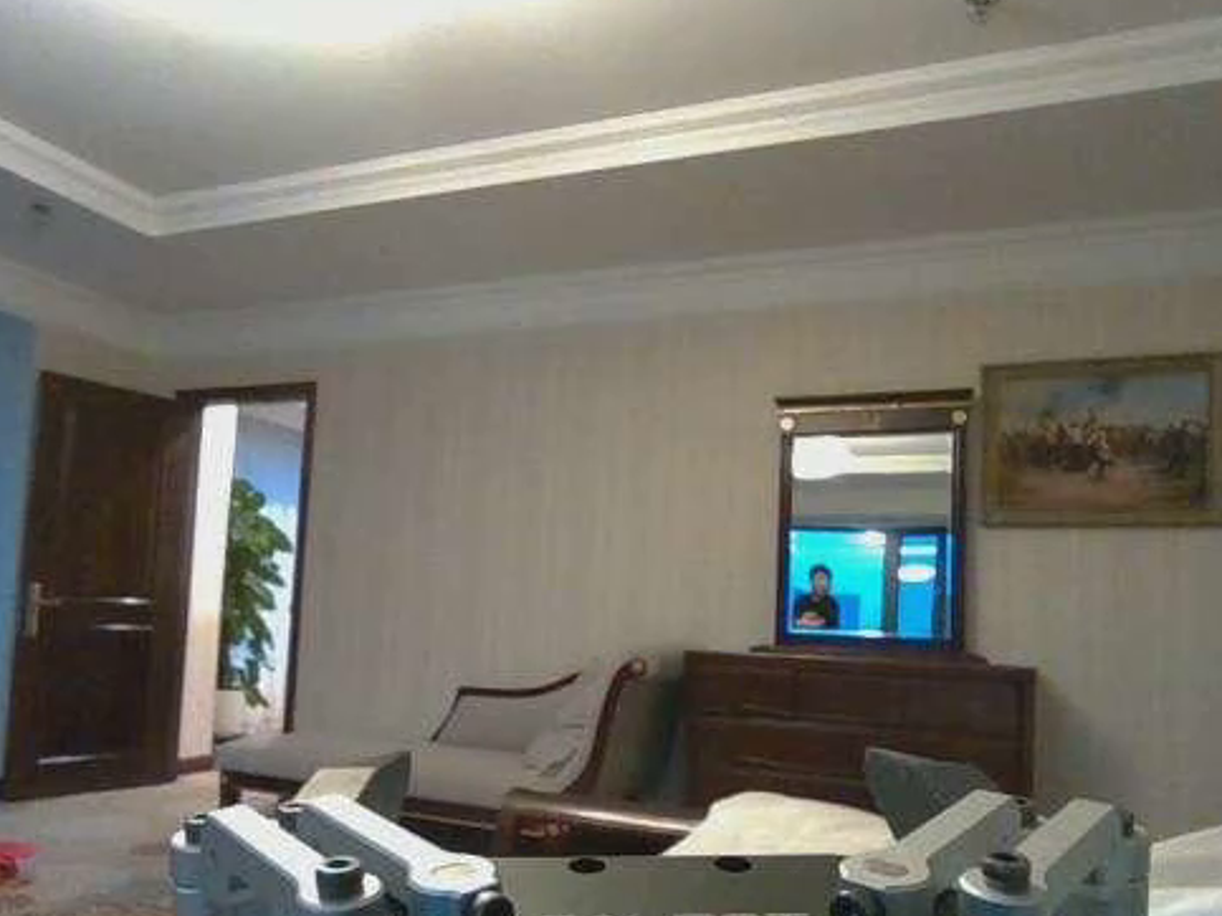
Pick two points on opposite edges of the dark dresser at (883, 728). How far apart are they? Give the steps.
Physical size: about 113.6 cm
Edge pixels: (681, 728), (1033, 728)
Apparent size = 1033 - 681 = 352 px
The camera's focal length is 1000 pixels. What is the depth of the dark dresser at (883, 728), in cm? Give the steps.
Distance from the camera = focal length * physical size / apparent size = 1000 * 113.6 / 352 = 322.7 cm
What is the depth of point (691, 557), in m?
4.041
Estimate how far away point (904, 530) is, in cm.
370.7
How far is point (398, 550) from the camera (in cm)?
459.4
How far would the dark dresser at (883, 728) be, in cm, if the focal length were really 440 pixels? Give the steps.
Distance from the camera = focal length * physical size / apparent size = 440 * 113.6 / 352 = 142.0 cm
